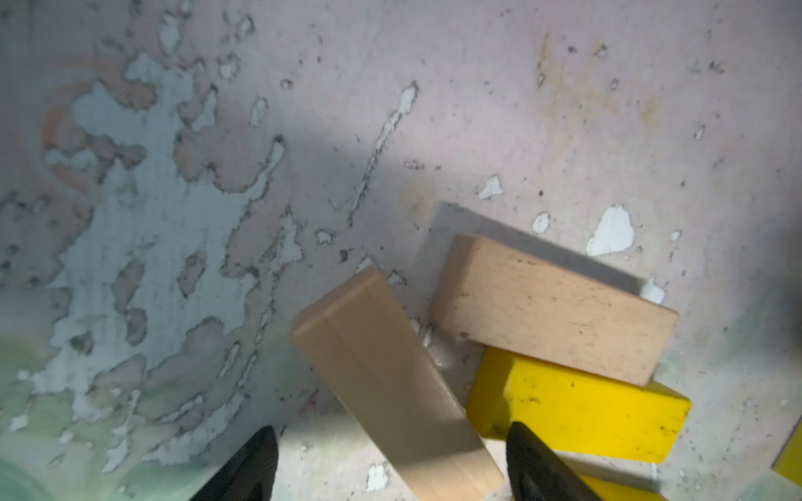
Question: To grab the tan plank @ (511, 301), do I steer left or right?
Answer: right

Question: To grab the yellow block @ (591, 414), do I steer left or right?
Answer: right

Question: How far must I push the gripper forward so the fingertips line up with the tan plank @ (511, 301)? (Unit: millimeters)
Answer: 12

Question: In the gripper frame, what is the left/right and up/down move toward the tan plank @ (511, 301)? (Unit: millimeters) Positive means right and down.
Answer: 37, -39

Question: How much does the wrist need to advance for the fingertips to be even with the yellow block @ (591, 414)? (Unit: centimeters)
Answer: 0.8

